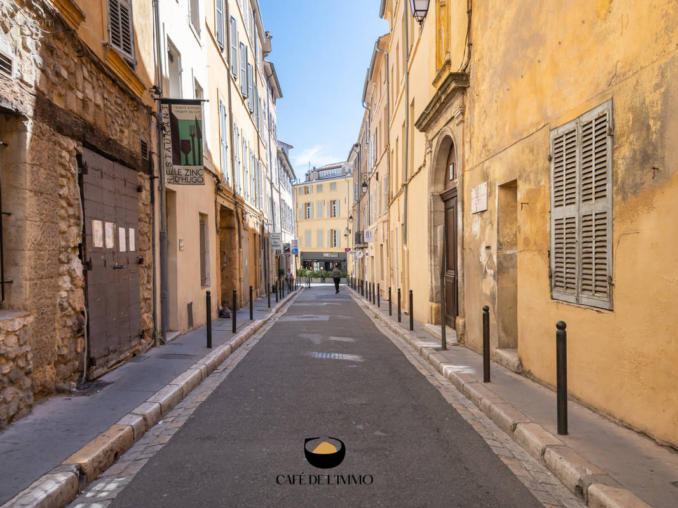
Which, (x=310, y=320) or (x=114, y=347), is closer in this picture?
(x=114, y=347)

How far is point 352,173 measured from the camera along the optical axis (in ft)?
154

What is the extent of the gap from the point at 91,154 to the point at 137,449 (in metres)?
3.62

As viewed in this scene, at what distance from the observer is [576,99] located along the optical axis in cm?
487

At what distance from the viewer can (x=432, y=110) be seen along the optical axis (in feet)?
32.9

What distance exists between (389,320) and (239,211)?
275 inches

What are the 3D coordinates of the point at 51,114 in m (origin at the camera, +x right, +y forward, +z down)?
(-2.91, 4.92, -1.41)

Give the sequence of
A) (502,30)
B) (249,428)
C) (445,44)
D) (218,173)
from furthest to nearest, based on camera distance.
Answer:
(218,173)
(445,44)
(502,30)
(249,428)

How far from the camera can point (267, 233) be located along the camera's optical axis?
25.3 metres

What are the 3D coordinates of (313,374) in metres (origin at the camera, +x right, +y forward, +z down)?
(-0.34, 6.61, 1.62)

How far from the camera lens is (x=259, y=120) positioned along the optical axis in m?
23.0

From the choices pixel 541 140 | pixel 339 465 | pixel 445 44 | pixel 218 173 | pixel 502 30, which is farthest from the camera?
pixel 218 173

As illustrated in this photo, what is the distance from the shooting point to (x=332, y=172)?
2432 inches

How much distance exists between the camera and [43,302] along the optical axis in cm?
475

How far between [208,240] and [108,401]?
798 cm

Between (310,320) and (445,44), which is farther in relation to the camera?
(310,320)

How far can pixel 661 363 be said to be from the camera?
12.1ft

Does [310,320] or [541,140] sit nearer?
[541,140]

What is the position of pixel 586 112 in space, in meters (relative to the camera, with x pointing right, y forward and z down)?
(2.31, 4.69, -1.33)

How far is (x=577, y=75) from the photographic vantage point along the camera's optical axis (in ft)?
15.9

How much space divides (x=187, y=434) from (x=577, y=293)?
12.8 feet

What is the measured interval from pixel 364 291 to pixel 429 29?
1779 centimetres

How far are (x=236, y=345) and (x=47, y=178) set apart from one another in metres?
4.93
